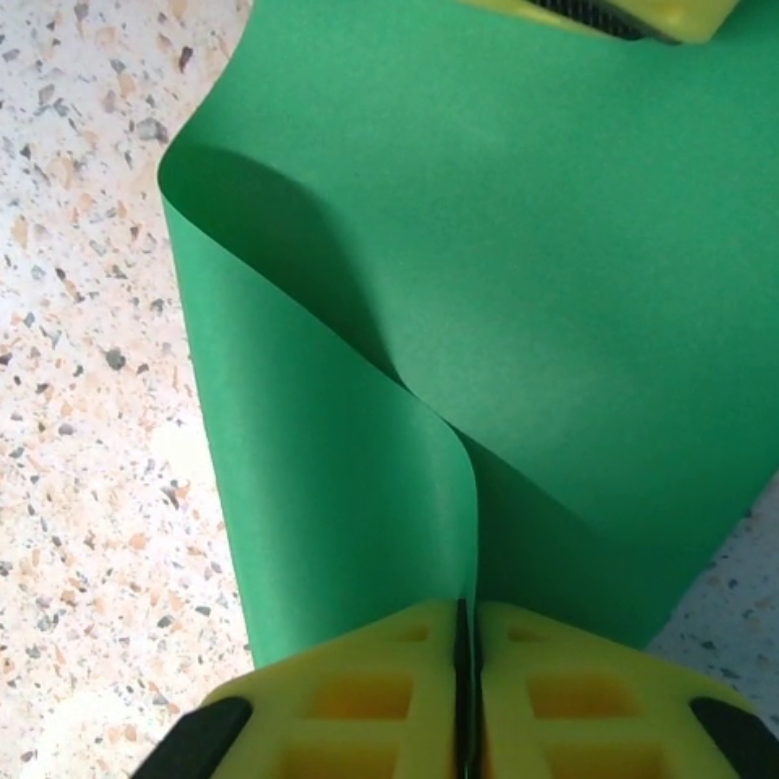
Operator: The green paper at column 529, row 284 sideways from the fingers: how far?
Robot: Right 0.8 cm.
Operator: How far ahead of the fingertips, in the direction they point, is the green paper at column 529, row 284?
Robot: ~1.5 cm.
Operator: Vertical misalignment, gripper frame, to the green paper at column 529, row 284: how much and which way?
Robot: Up 4.8 cm.
